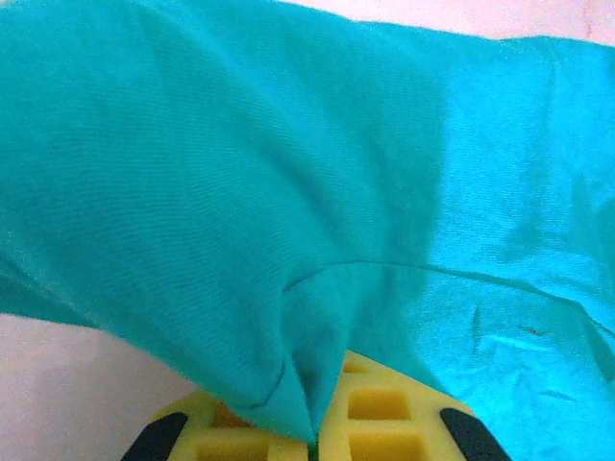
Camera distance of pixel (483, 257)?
4.1 inches.
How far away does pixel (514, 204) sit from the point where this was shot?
4.2 inches.
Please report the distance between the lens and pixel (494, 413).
4.0 inches.
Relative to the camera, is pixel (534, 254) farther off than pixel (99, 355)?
Yes.
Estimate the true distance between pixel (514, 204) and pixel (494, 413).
2.3 inches.
